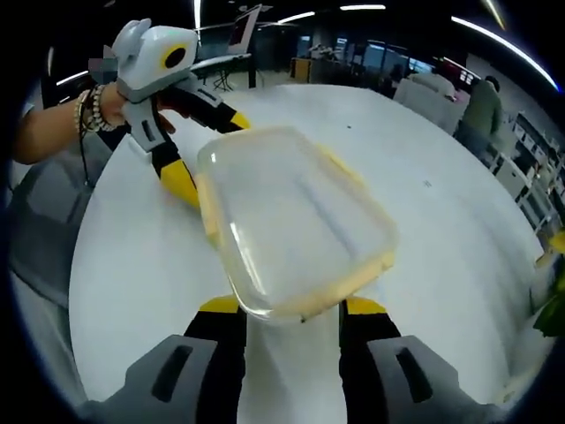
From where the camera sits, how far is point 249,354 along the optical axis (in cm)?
11.5

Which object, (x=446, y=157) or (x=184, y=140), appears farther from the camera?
(x=446, y=157)

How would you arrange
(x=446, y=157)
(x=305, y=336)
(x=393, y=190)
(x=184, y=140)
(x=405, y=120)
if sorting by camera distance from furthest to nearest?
(x=405, y=120) > (x=446, y=157) > (x=184, y=140) > (x=393, y=190) > (x=305, y=336)

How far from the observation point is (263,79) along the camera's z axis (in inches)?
148.38

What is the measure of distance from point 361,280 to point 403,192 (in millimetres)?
218

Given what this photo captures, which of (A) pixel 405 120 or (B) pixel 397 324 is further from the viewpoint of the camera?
(A) pixel 405 120

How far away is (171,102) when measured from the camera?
15.4 centimetres

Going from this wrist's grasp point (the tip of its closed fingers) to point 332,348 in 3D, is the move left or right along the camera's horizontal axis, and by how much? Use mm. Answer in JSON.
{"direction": "right", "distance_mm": 23}

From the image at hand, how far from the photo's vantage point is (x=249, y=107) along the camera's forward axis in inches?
17.67

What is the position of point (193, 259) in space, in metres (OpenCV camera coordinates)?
(-0.096, 0.044, 0.166)

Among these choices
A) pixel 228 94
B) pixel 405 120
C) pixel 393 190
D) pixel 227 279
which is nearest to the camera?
pixel 227 279

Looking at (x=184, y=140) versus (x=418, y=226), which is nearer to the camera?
(x=418, y=226)

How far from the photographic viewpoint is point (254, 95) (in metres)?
0.54

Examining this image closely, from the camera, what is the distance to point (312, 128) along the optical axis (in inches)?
14.10

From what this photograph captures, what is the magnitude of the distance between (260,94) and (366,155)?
46.2 centimetres

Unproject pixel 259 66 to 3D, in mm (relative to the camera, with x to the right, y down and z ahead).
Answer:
(-875, -4189, 3980)

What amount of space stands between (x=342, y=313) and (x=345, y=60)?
5.79 meters

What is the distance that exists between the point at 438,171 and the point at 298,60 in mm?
5326

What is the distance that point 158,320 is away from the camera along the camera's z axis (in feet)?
0.39

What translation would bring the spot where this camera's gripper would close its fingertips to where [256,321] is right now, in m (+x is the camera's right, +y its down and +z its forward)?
(-0.039, 0.030, 0.006)

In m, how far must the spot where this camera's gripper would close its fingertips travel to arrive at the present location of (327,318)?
0.04

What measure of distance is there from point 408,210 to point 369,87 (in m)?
5.42

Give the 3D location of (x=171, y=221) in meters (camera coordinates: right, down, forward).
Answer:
(-0.143, 0.007, 0.193)

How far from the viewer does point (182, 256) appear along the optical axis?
0.545 feet

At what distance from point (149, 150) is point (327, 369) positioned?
9.20 inches

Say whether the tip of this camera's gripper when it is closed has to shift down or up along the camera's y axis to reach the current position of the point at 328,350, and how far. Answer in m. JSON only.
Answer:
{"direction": "down", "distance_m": 0.053}

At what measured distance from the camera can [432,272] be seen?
163mm
